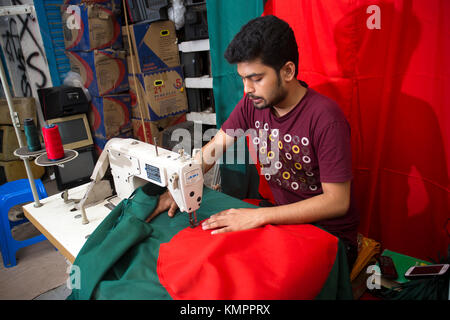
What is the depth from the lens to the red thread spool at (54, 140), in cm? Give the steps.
Edge pixels: (49, 125), (56, 160)
Real span parallel to the image plane ≈ 14.1 cm
Apparent span = √((56 - 49)² + (160 - 125)²) = 36 px
Focal length ≈ 310 px
Depth = focal length · real span / apparent span = 310 · 14.1 / 36 = 121.4 cm
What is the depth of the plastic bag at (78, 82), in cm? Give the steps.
Edge pixels: (63, 79), (91, 97)
Real span parallel to the image plane ≈ 34.5 cm
Apparent span = √((91 - 63)² + (97 - 79)²) = 33 px
Depth = focal length · real span / apparent span = 310 · 34.5 / 33 = 324.1 cm
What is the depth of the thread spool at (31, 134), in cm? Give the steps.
Edge pixels: (28, 118), (35, 151)
Real span parallel to the image plane ≈ 14.0 cm
Apparent span = √((35 - 28)² + (151 - 118)²) = 34 px
Depth = focal length · real span / apparent span = 310 · 14.0 / 34 = 127.6 cm
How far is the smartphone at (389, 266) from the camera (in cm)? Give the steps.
Edge pixels: (383, 255), (391, 279)
Real span parallel to the image plane ≈ 10.0 cm
Apparent span = √((391 - 383)² + (279 - 255)²) = 25 px
Depth = focal length · real span / apparent span = 310 · 10.0 / 25 = 124.0 cm
